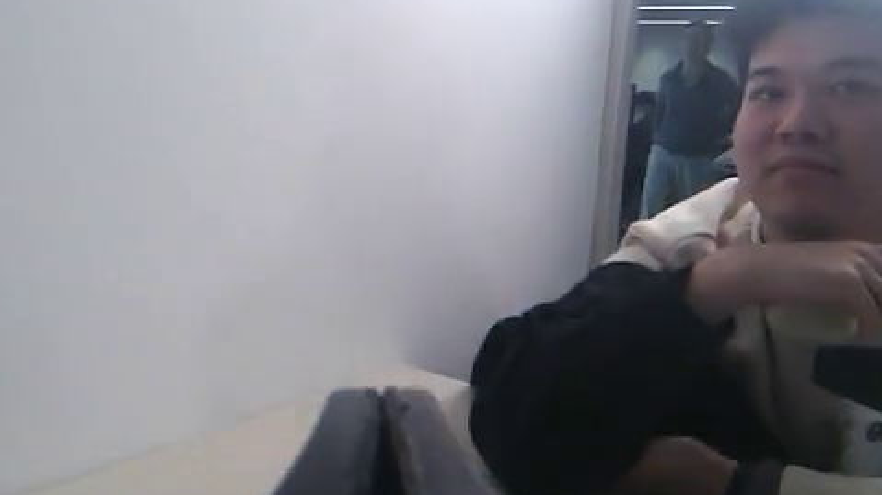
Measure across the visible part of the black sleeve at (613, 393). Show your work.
Actual size ≈ 19.0 cm
Edge pixels: (587, 276), (630, 467)
Size in the image = √((630 - 587)² + (467 - 276)²) = 196 px
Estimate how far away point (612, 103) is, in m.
1.580
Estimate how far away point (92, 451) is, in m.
0.802
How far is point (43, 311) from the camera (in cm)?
74.5
